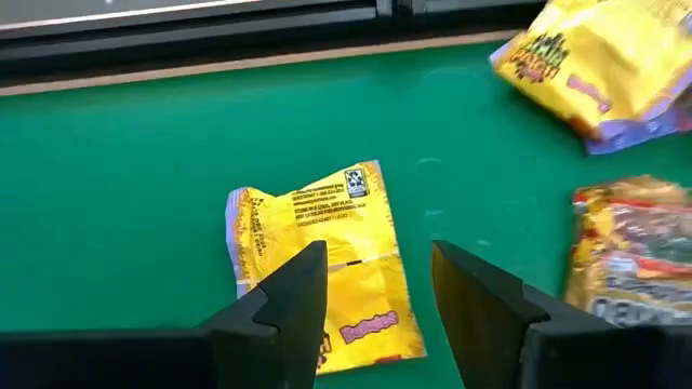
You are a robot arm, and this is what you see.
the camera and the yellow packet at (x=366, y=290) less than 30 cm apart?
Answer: Yes
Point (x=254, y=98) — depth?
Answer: 18.7 cm
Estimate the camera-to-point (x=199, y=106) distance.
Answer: 18.7 cm
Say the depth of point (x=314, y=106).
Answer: 18.4 cm
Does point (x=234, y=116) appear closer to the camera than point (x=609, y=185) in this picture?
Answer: No
